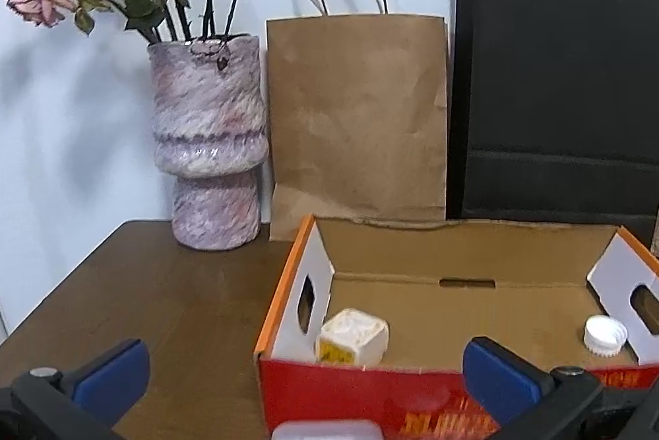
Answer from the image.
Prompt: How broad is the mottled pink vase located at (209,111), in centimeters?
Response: 13.0 centimeters.

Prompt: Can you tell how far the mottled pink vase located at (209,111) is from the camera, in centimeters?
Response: 50.6 centimeters.

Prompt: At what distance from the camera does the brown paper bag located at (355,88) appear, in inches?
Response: 21.4 inches.

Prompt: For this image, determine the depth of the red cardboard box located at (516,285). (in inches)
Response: 19.1 inches.

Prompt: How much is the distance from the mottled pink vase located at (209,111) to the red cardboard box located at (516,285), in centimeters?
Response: 37.4 centimeters.

